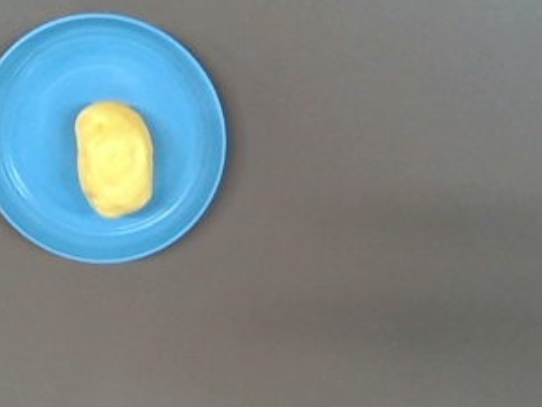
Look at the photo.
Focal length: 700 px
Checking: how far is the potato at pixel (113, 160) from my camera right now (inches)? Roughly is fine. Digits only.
21
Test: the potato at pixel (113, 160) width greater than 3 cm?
yes
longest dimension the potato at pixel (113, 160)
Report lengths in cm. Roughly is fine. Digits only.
9
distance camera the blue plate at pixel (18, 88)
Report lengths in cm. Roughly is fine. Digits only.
55
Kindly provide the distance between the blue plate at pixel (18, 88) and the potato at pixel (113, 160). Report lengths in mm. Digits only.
102
